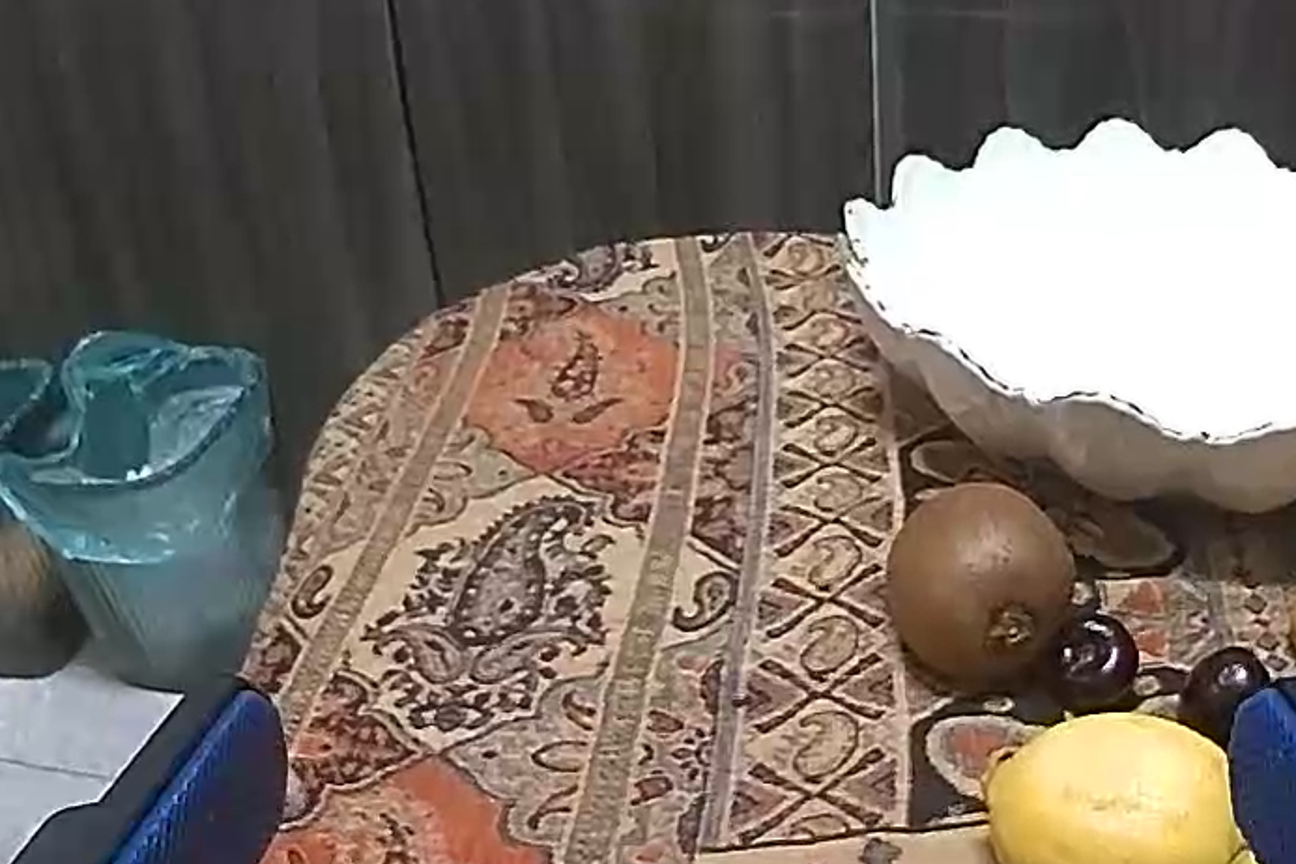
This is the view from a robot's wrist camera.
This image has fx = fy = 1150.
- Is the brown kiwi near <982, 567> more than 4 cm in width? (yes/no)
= Yes
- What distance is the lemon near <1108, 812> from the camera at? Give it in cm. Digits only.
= 23.2
